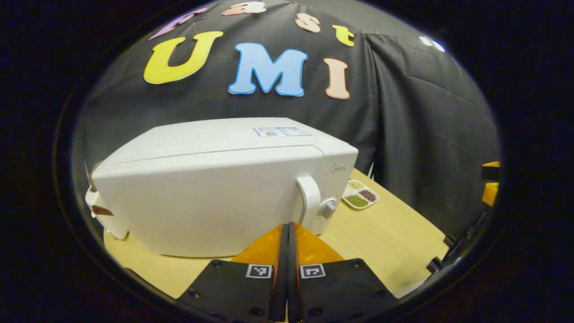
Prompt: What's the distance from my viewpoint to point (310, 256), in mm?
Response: About 80 millimeters.

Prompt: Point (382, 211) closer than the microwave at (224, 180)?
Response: No.

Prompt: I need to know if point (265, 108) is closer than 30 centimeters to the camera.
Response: No.

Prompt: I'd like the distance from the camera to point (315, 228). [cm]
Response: About 28.6 centimeters.

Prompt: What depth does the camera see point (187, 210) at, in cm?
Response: About 14.2 centimeters.

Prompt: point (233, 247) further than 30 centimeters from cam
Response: No.

